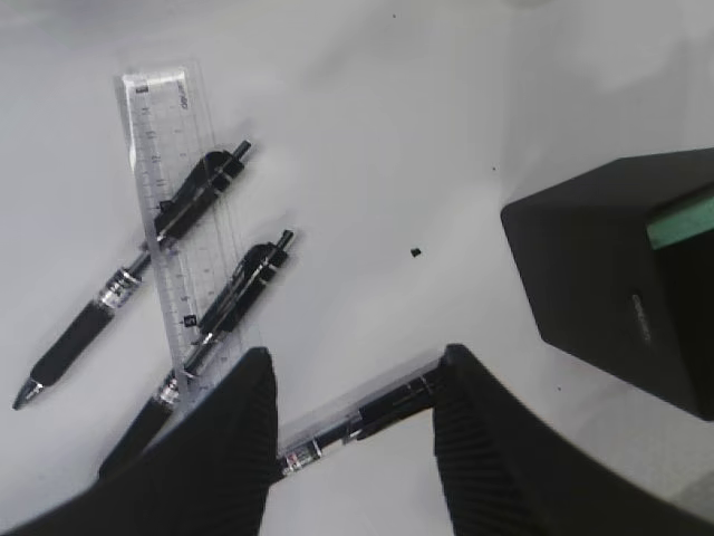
Operator: Please check if the fingers are aligned to the pen at <212, 175> within 3cm. Return a boolean.
Robot: false
Operator: Compute the distance along the gripper's forward axis from the finger tips to the pen at <212, 175>.
Robot: 12.9cm
Operator: Does the ruler at <167, 122> appear on the left or right relative to the tool tip?
Robot: left
Operator: What's the camera's distance to the ruler at <167, 122>?
Robot: 23.8cm
